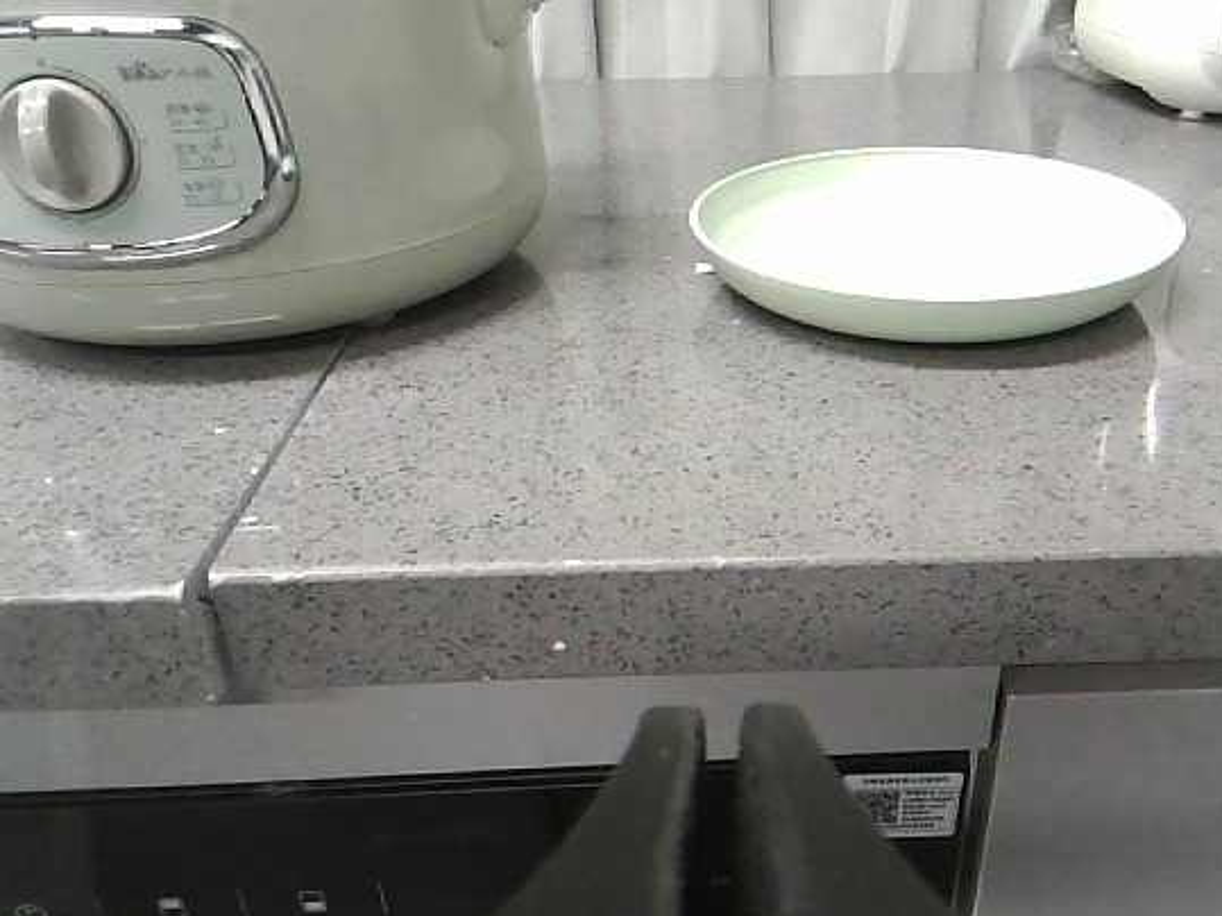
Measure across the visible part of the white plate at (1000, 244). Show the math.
Real size ≈ 18.4 cm
Edges: (706, 244), (1182, 244)
Size in pixels = 1182 - 706 = 476 px
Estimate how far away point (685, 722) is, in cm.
11.5
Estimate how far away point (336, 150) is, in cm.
37.4
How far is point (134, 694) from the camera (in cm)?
31.1
